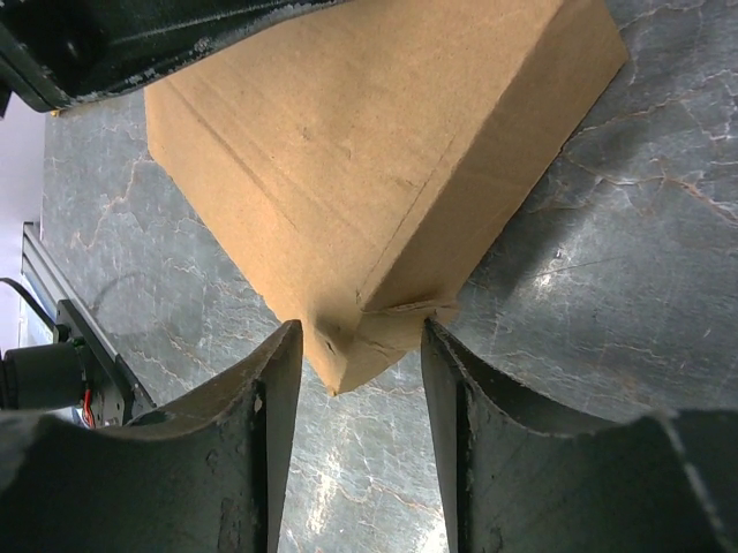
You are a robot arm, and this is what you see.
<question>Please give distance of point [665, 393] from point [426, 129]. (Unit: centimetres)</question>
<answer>approximately 9.8 cm</answer>
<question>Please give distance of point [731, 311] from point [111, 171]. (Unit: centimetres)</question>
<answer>approximately 43.6 cm</answer>
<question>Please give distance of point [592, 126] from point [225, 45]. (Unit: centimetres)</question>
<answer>approximately 10.5 cm</answer>
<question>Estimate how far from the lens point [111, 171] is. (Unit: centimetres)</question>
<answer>approximately 39.4 cm</answer>
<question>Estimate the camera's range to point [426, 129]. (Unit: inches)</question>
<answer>approximately 4.4 in</answer>
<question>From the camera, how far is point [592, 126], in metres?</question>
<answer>approximately 0.133 m</answer>
